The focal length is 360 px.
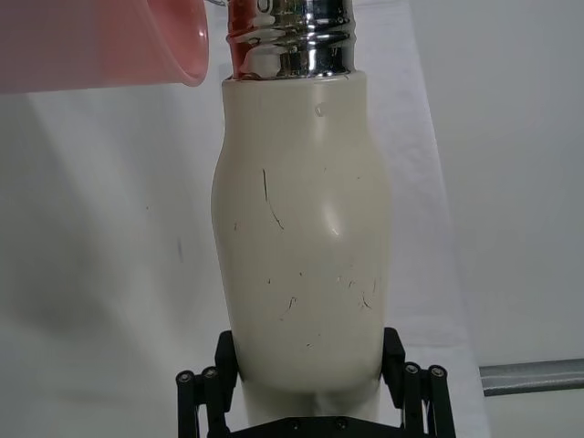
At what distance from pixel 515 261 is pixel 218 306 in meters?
0.541

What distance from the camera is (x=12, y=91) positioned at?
0.396 feet

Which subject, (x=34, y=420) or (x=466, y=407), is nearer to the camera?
(x=34, y=420)

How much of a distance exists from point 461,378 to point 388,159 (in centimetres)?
31.6

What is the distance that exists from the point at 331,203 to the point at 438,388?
89 mm

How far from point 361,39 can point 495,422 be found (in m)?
0.708

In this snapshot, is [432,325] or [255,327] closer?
[255,327]

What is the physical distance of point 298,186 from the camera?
11.3 centimetres

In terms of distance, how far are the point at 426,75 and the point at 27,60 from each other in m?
0.614

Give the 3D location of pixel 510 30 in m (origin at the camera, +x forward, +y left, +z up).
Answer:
(0.607, -0.365, 0.332)

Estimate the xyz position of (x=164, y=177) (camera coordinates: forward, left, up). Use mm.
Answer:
(290, 106, 38)

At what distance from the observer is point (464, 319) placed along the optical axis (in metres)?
0.484

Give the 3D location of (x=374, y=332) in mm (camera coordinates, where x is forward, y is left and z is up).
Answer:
(145, -32, -44)

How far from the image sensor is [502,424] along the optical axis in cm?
64.7

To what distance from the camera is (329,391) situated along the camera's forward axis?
0.146 metres

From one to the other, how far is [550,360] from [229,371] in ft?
2.434

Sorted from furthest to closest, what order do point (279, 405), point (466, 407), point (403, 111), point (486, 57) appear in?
1. point (486, 57)
2. point (403, 111)
3. point (466, 407)
4. point (279, 405)

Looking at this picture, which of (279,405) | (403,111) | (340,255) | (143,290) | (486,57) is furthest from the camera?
(486,57)

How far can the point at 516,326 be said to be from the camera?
0.655 meters

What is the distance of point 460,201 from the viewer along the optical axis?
62.8 centimetres

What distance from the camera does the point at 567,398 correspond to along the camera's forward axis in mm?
655

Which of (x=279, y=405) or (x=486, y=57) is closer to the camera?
(x=279, y=405)

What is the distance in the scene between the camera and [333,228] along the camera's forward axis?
0.382 feet
